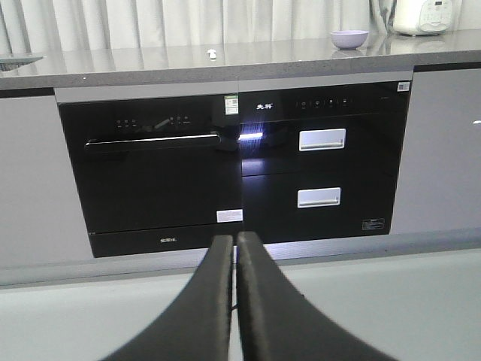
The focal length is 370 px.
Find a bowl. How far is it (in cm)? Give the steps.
Pixel: (344, 39)
Opposite edges: (331, 39), (365, 39)
Apparent size = 365 − 331 = 34 px
True size ≈ 11.5 cm
Distance from the camera = focal length × true size ÷ apparent size = 370 × 11.5 ÷ 34 = 125.1 cm
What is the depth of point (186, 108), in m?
1.243
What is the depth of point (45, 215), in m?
1.354
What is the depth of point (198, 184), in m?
1.360
